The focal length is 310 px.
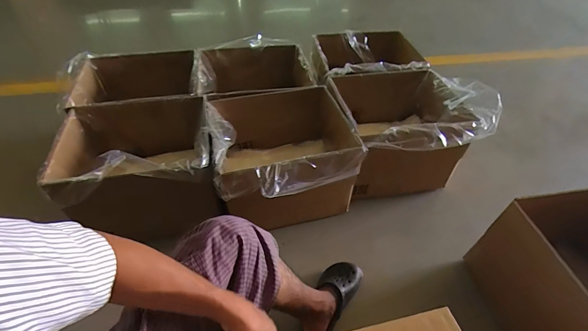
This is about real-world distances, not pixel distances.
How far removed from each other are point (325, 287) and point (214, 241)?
433 mm

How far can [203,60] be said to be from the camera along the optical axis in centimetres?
115.6

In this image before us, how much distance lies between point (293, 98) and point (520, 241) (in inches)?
29.06

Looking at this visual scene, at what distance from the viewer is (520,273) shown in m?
0.760

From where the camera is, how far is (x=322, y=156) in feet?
2.701

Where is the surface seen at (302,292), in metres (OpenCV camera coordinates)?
(0.019, 0.287, 0.698)

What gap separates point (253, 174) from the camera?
773mm

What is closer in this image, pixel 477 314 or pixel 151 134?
pixel 477 314

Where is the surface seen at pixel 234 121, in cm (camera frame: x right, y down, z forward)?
(-20.2, -15.1, 105.8)

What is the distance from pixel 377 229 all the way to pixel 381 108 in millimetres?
468

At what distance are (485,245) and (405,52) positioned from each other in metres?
0.789

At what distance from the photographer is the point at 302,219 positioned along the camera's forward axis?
100.8 cm

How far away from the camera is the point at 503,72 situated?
1.558 metres

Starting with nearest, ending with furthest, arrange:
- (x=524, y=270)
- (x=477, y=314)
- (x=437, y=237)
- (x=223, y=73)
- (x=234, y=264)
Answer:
(x=234, y=264), (x=524, y=270), (x=477, y=314), (x=437, y=237), (x=223, y=73)

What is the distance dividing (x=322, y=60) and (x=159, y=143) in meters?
0.632

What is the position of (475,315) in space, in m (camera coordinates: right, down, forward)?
(0.494, 0.408, 0.845)

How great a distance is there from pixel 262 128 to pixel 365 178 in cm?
39.4

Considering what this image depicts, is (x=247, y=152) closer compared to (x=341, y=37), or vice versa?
(x=247, y=152)

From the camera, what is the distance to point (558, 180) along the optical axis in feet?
3.610

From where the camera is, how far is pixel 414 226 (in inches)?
40.43

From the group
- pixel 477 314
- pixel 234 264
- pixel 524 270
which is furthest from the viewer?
pixel 477 314

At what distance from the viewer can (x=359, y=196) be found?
1075 millimetres

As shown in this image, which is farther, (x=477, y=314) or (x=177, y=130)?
(x=177, y=130)
